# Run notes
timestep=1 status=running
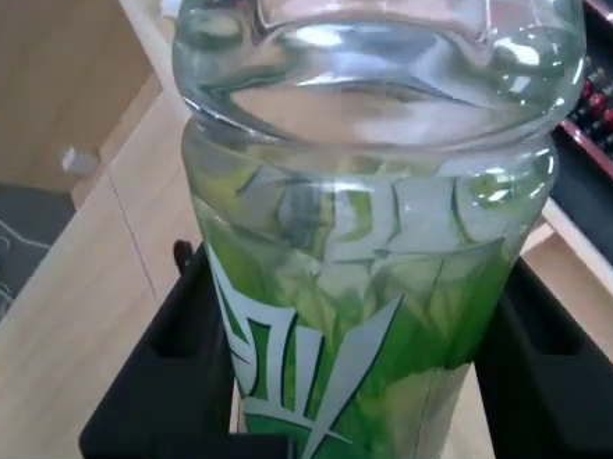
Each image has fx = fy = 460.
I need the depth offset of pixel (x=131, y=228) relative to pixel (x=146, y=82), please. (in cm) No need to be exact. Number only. -82
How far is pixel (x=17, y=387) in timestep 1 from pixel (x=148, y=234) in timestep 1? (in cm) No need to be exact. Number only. 35
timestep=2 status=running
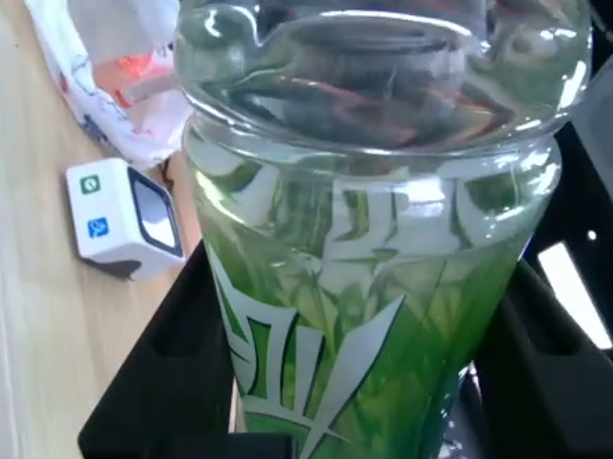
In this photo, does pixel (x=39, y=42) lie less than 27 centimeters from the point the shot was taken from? no
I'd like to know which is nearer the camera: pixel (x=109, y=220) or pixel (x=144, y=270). pixel (x=109, y=220)
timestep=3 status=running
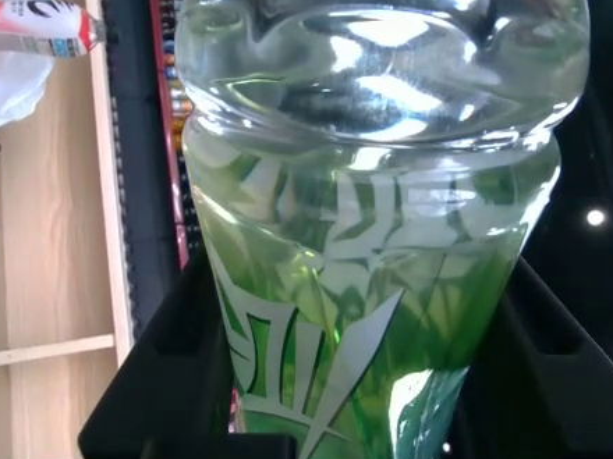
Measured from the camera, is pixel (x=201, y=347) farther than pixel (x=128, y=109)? no
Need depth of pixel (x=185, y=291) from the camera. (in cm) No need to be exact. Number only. 10
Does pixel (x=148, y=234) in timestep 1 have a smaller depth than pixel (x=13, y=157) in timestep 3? yes
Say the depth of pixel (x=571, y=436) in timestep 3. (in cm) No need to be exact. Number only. 6
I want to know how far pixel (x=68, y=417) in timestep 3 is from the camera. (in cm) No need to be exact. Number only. 66
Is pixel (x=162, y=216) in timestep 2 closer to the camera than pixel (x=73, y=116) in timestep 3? yes
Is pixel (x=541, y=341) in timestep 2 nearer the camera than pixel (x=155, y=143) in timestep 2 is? yes
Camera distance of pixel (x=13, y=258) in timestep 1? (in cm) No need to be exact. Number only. 130
